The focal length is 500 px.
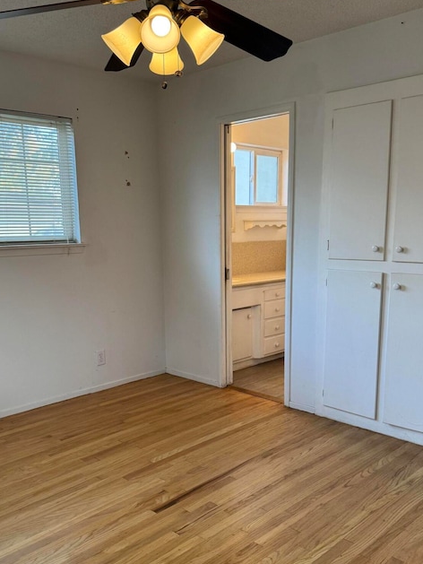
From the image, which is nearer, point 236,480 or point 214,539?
point 214,539

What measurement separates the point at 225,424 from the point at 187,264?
154 centimetres

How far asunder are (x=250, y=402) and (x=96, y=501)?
5.54ft

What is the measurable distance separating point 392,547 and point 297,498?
0.51m

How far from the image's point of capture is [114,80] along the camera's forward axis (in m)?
4.16

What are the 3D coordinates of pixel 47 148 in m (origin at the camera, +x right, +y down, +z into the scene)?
(-1.23, -1.00, 3.79)

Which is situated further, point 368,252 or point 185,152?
point 185,152

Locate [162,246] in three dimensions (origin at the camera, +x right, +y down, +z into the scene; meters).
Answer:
(-0.45, -0.32, 4.61)

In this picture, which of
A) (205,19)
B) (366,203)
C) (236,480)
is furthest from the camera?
(366,203)

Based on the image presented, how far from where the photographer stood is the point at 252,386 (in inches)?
170

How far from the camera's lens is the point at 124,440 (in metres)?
3.19

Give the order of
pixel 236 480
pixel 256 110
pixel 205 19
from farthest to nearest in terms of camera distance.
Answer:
pixel 256 110
pixel 236 480
pixel 205 19

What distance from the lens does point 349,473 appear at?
2.71m

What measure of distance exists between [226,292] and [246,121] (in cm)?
135

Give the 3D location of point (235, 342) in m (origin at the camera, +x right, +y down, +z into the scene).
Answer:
(0.22, 0.57, 4.67)

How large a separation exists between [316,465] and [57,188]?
2.73m

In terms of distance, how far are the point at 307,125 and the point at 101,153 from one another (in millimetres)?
1675

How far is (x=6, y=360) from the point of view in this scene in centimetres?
363

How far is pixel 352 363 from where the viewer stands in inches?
131

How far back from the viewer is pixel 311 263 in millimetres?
3522

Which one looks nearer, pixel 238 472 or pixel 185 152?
pixel 238 472

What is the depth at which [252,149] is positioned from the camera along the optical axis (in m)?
5.44

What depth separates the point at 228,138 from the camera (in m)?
4.06
